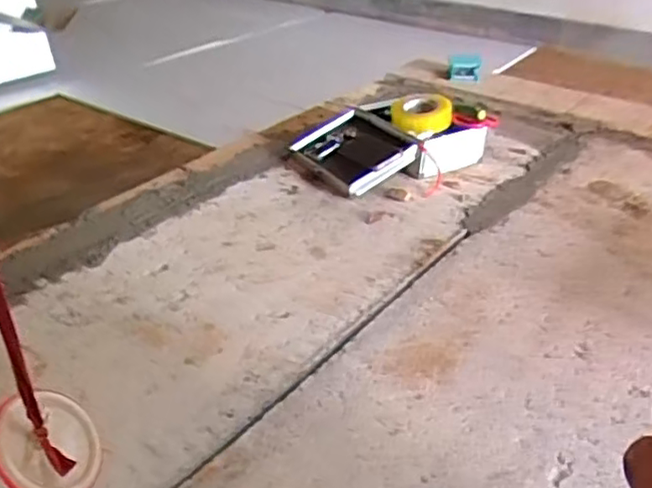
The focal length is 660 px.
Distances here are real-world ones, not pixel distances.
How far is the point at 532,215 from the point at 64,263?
34.93 inches

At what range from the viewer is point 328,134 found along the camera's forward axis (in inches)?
59.55

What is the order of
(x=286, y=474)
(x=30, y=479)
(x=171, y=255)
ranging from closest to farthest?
(x=30, y=479), (x=286, y=474), (x=171, y=255)

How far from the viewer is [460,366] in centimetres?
91.5

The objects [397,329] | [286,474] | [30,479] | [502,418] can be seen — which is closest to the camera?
[30,479]

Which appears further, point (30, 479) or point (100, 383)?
point (100, 383)

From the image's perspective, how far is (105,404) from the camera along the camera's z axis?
849 millimetres

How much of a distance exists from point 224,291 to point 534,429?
20.61 inches

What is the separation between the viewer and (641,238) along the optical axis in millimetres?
1242

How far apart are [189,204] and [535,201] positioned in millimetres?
713

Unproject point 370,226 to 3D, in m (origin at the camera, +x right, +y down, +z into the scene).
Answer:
(0.086, -0.033, 1.265)

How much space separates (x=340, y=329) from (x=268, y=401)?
180mm

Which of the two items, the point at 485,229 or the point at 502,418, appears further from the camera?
the point at 485,229

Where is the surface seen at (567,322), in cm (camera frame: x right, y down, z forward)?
(37.2, 12.1, 100.3)

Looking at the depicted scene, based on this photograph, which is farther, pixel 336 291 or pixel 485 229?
pixel 485 229

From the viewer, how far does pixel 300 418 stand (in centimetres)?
82.6

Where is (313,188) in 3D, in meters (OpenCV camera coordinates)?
(-0.027, -0.119, 1.404)

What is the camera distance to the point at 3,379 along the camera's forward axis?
0.894 m

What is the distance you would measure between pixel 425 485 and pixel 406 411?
4.49 inches

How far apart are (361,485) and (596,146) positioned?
125.8cm

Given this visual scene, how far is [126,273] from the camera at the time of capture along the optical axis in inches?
43.88

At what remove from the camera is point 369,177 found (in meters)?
1.333

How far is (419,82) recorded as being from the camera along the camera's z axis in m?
2.082
